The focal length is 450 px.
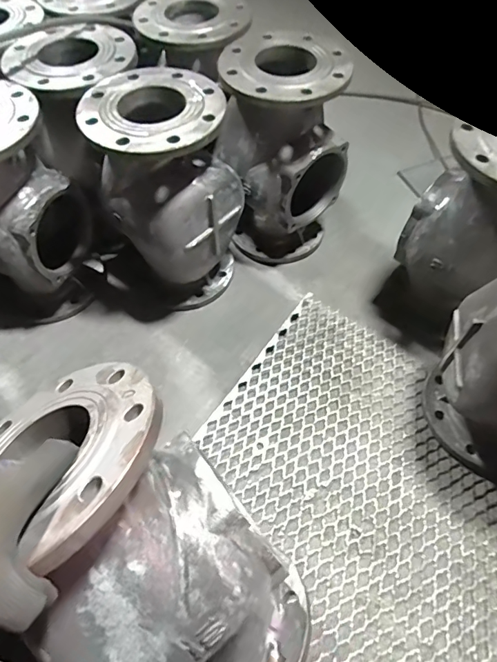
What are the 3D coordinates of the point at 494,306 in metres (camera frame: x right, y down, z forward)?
(0.314, -0.031, 0.573)

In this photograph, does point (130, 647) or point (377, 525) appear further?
point (377, 525)

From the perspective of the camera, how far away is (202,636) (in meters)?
0.393

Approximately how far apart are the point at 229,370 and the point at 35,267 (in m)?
0.373

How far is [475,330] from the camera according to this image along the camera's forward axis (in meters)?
0.598

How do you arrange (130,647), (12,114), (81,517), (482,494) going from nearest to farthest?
(81,517), (130,647), (12,114), (482,494)

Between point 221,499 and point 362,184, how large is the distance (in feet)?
2.981

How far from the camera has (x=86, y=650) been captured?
35.6 cm

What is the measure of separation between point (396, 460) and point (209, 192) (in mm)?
527

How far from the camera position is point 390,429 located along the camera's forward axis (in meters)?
0.766

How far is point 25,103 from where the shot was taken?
0.656 metres

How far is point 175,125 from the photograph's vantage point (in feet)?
2.050

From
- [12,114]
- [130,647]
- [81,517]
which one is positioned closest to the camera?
[81,517]

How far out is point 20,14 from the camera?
81.9 centimetres

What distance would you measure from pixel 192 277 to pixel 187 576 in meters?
0.551

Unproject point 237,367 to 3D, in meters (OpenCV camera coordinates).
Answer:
(-0.020, 0.068, 0.826)

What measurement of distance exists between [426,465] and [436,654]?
255 mm

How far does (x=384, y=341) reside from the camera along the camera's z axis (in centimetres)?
85.6

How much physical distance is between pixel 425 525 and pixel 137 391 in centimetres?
53.0

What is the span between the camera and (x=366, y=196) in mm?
1095

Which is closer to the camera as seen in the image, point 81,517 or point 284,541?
point 81,517

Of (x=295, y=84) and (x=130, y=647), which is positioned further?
(x=295, y=84)

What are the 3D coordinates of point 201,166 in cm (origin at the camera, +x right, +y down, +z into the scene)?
(-7.5, -26.0, 70.8)
